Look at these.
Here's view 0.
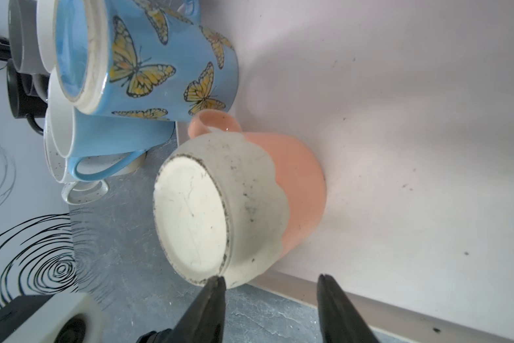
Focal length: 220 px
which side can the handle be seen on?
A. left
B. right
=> A. left
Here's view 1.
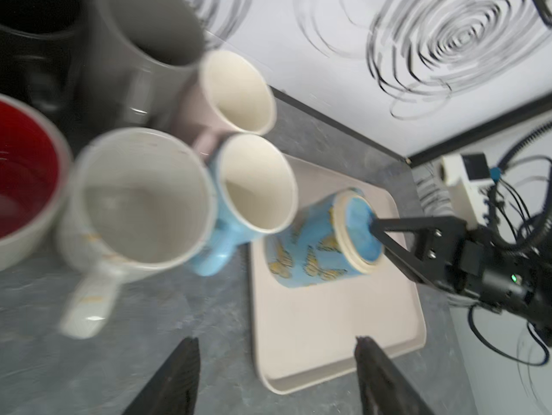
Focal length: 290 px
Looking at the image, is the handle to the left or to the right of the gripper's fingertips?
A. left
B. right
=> A. left
